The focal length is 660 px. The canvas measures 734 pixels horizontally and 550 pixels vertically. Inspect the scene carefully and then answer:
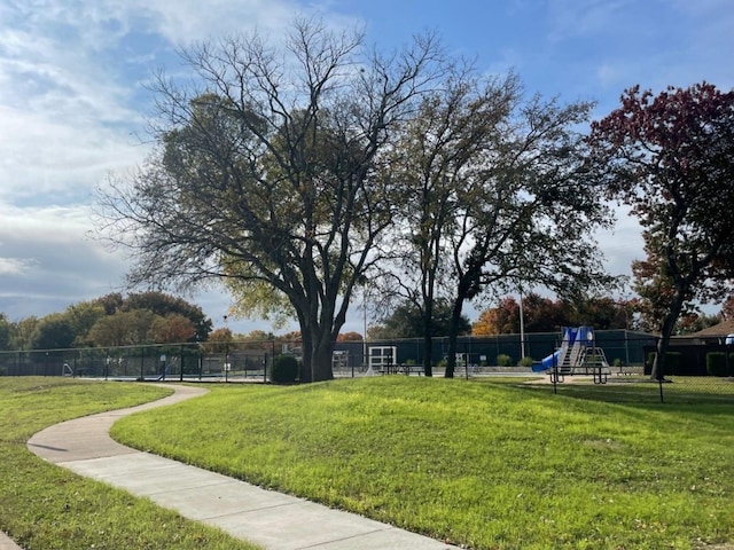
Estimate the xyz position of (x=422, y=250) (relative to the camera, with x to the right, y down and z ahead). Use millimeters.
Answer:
(2067, -916, 24375)

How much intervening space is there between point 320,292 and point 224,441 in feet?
50.7

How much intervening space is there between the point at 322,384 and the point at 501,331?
5730 centimetres

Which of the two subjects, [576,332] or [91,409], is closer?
[91,409]

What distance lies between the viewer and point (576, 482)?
728cm

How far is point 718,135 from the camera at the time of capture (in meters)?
25.6

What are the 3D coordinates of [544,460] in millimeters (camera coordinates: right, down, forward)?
(2218, 2318, 8211)

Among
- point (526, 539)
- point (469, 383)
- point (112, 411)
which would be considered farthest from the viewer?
point (112, 411)

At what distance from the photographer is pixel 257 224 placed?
930 inches

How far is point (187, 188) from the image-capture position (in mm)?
22953

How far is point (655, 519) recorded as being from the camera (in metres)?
5.95

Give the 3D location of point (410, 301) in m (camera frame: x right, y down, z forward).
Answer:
(1.76, 1.10, 26.89)

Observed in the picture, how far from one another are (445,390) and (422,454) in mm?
4523

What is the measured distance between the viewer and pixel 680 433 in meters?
10.2

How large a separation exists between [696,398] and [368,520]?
14544 millimetres

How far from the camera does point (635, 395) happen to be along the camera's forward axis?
60.3ft

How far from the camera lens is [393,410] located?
1115 cm

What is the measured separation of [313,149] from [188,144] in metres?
4.57

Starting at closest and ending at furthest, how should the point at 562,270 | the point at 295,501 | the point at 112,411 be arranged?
the point at 295,501 < the point at 112,411 < the point at 562,270

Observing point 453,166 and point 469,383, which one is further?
point 453,166

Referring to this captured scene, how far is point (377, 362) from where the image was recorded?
33.8 meters

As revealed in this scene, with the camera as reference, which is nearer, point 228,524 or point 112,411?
point 228,524

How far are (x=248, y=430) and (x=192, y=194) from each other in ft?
44.0
